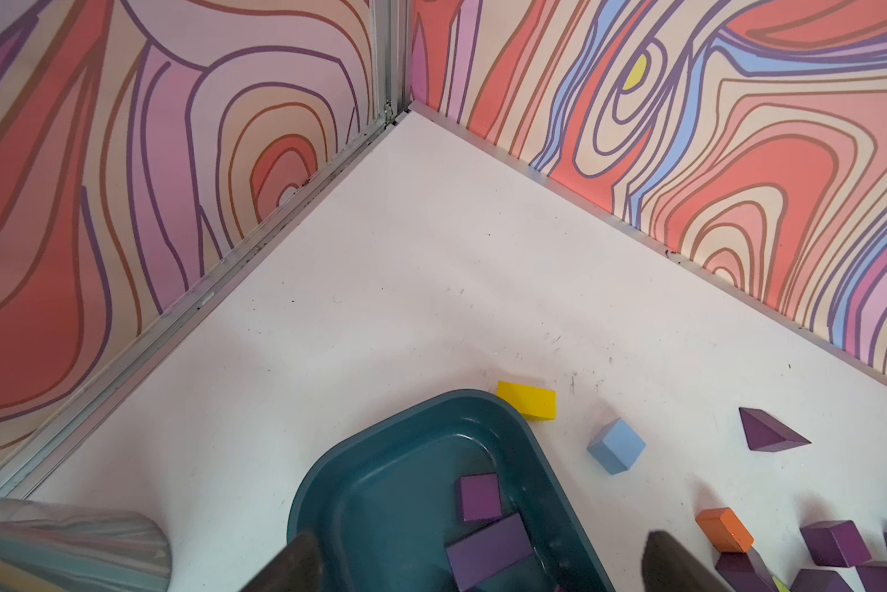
Q1. I'd like the real length of the purple prism near 499,545, please. (Unit: centimetres) Answer in JSON.
A1. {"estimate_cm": 6.0}

Q2. Distance, the purple prism near 499,545 to the yellow cube near 533,402? (Unit: centimetres) Answer in JSON.
A2. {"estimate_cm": 11.0}

